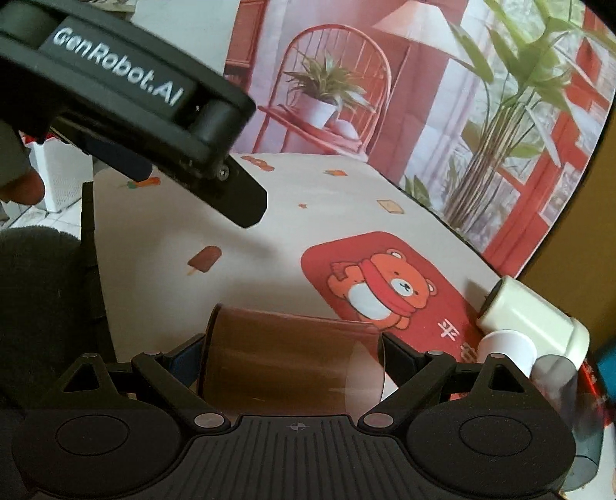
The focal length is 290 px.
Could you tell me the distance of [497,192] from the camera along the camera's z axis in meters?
0.509

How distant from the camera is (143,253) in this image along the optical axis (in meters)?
0.238

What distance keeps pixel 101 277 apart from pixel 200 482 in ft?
0.748

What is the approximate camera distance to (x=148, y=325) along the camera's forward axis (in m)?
0.191

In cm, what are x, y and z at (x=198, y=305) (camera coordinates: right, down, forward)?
(-7.7, 2.9, 21.5)

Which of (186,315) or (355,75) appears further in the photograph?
(355,75)

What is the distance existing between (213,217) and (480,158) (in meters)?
0.571

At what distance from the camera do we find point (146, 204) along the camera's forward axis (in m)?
0.287

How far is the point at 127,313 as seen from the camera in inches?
7.52

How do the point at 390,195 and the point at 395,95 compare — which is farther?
the point at 395,95

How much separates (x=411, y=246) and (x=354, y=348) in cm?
29.4

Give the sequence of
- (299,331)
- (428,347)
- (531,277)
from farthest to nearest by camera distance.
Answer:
1. (531,277)
2. (428,347)
3. (299,331)

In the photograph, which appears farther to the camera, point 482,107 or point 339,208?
point 482,107

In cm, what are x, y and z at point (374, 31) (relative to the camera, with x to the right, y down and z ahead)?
(19.4, -59.9, 52.7)

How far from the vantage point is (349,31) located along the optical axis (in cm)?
56.7

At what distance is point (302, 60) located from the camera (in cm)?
70.1

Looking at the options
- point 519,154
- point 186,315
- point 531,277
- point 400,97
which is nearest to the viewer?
point 186,315

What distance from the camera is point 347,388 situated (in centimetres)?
10.5

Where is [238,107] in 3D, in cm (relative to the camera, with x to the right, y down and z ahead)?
(-1.7, -4.7, 7.4)

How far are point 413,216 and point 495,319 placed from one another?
0.245 m

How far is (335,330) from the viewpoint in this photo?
118mm

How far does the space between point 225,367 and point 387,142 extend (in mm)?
713
